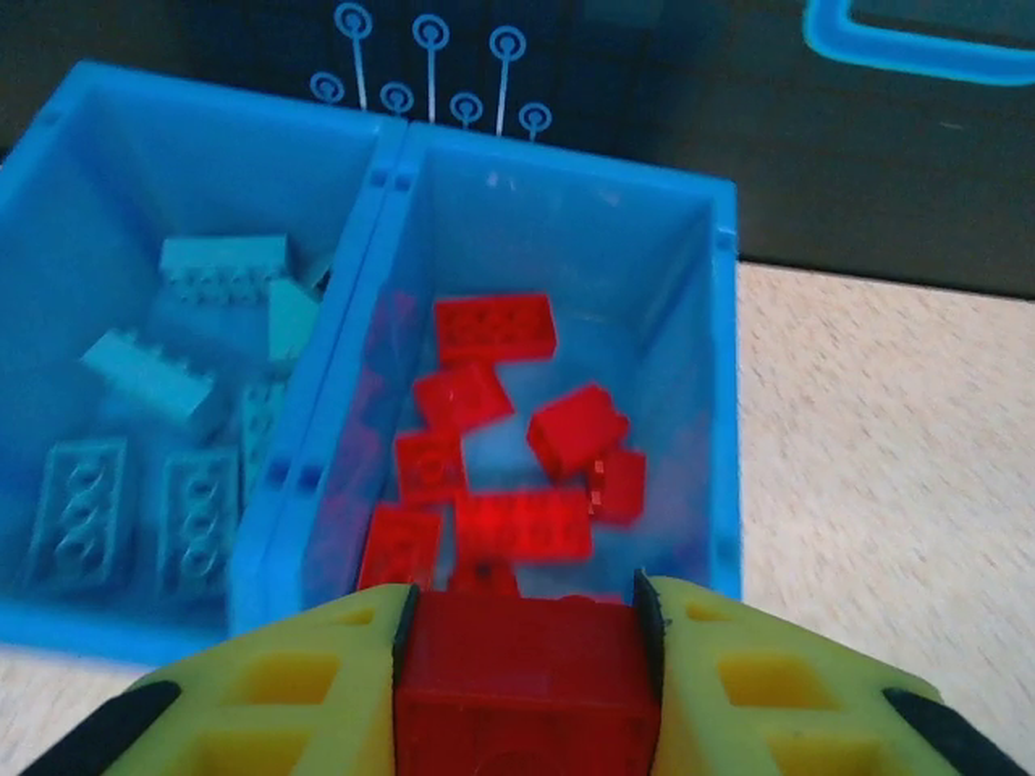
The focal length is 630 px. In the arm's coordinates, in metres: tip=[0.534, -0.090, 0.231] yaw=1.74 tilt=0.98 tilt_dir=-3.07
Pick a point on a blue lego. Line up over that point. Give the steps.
Blue lego: at (84, 518)
Spot straight below the gripper: (525, 618)
Offset right in the image ~ -0.177 m
Offset up in the image ~ 0.068 m
Image right, in the arm's axes = (cos(yaw), sin(yaw)) = (cos(1.74), sin(1.74)) = (-0.168, 0.986)
Image up, in the arm's axes = (-sin(yaw), cos(yaw)) = (-0.986, -0.168)
Move = offset right * image right + offset up * image up = -0.177 * (-0.168, 0.986) + 0.068 * (-0.986, -0.168) = (-0.037, -0.186) m
Target = tip + move = (0.534, -0.090) + (-0.037, -0.186) = (0.497, -0.276) m
Distance to move = sqrt((-0.037)**2 + (-0.186)**2) = 0.190 m
Already lined up (within 0.02 m)? 0.190 >= 0.02, so no
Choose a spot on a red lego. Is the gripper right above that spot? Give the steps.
Red lego: at (490, 330)
Spot straight below the gripper: (525, 618)
Offset right in the image ~ 0.006 m (measured in the arm's xy plane; from this camera angle, the point appears left of the landing spot)
Offset up in the image ~ 0.176 m
Image right, in the arm's axes = (cos(yaw), sin(yaw)) = (cos(1.74), sin(1.74)) = (-0.168, 0.986)
Image up, in the arm's axes = (-sin(yaw), cos(yaw)) = (-0.986, -0.168)
Move = offset right * image right + offset up * image up = 0.006 * (-0.168, 0.986) + 0.176 * (-0.986, -0.168) = (-0.175, -0.024) m
Target = tip + move = (0.534, -0.090) + (-0.175, -0.024) = (0.359, -0.114) m
Distance to move = sqrt((-0.175)**2 + (-0.024)**2) = 0.177 m
Lined up (within 0.02 m)? 0.177 >= 0.02, so no
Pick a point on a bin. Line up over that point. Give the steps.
Bin: at (131, 160)
Spot straight below the gripper: (525, 618)
Offset right in the image ~ -0.172 m
Offset up in the image ~ 0.221 m
Image right, in the arm's axes = (cos(yaw), sin(yaw)) = (cos(1.74), sin(1.74)) = (-0.168, 0.986)
Image up, in the arm's axes = (-sin(yaw), cos(yaw)) = (-0.986, -0.168)
Move = offset right * image right + offset up * image up = -0.172 * (-0.168, 0.986) + 0.221 * (-0.986, -0.168) = (-0.189, -0.207) m
Target = tip + move = (0.534, -0.090) + (-0.189, -0.207) = (0.345, -0.297) m
Distance to move = sqrt((-0.189)**2 + (-0.207)**2) = 0.280 m
Already lined up (within 0.02 m)? 0.280 >= 0.02, so no
